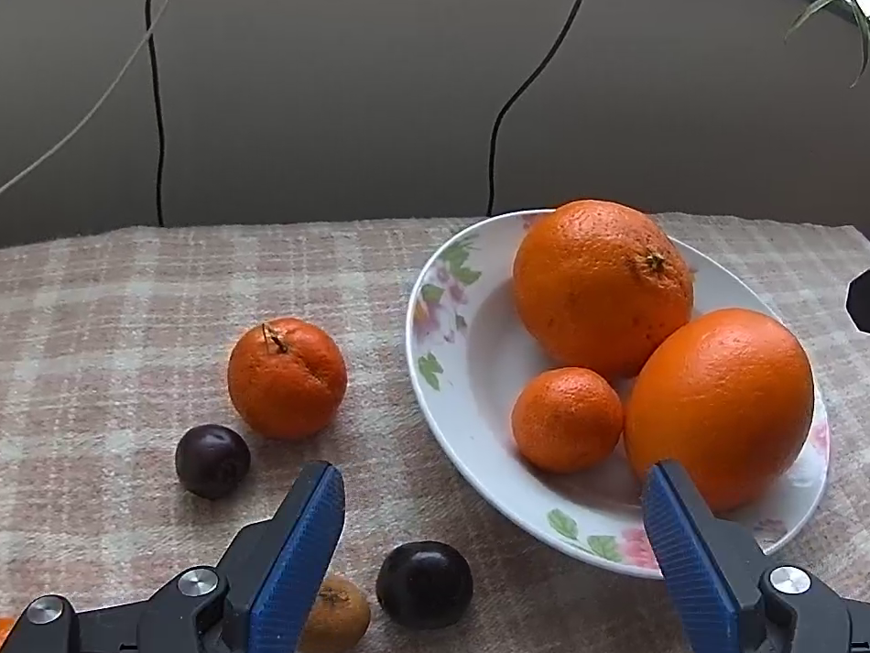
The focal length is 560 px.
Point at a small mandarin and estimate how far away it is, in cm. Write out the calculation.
Position in the image: (567, 419)
Edges: (510, 421), (624, 421)
Span in the image = 624 − 510 = 114 px
Real span ≈ 3.8 cm
Distance = focal length × real span ÷ span in the image = 560 × 3.8 ÷ 114 = 18.7 cm
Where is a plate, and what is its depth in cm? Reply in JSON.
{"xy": [455, 357], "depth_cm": 20.3}
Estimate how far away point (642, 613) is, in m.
0.170
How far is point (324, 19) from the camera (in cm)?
31.1
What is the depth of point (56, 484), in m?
0.146
